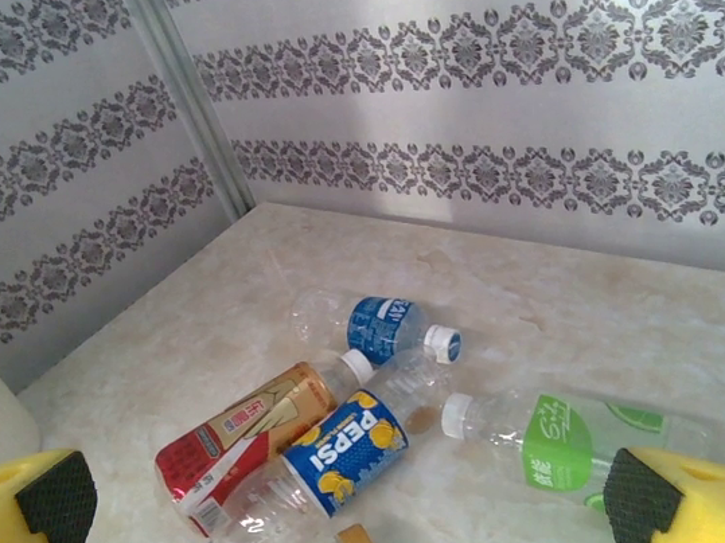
Prompt: In this wrist-cam shot, is the red-labelled bottle seen at (x=241, y=438) on the left or the right side of the fingers?
Response: left

Prompt: Robot, how far forward along the gripper's pointing direction is the blue Pepsi-labelled bottle seen at (x=343, y=445) from your fingertips? In m, please. Number only.
Response: 0.210

Prompt: What is the depth value of the red-labelled bottle seen at (x=241, y=438)? In m, please. Number only.
Response: 0.389

Prompt: Lateral offset, tool tip to the blue Pepsi-labelled bottle seen at (x=343, y=445)? In m, please.
Response: 0.003 left

